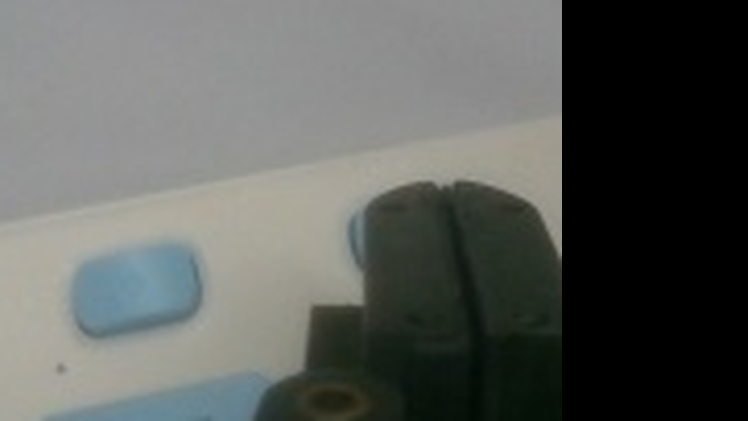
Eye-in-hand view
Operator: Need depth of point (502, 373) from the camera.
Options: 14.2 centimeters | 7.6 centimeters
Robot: 7.6 centimeters
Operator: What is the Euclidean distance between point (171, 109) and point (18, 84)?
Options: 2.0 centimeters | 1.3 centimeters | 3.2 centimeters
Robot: 3.2 centimeters
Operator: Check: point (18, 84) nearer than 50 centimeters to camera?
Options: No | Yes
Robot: Yes
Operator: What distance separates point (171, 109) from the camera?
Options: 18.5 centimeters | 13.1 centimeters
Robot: 18.5 centimeters
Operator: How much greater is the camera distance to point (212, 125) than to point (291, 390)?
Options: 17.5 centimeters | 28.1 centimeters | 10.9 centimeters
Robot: 10.9 centimeters
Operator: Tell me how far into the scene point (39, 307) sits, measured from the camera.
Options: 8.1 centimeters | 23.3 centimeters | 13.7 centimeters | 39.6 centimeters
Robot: 13.7 centimeters
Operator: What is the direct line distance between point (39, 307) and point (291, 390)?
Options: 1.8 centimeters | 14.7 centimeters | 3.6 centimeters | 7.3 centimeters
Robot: 7.3 centimeters
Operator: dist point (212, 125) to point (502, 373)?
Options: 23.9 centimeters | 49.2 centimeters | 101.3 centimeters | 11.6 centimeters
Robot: 11.6 centimeters
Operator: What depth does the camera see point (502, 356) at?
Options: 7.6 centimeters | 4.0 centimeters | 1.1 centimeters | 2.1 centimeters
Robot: 7.6 centimeters
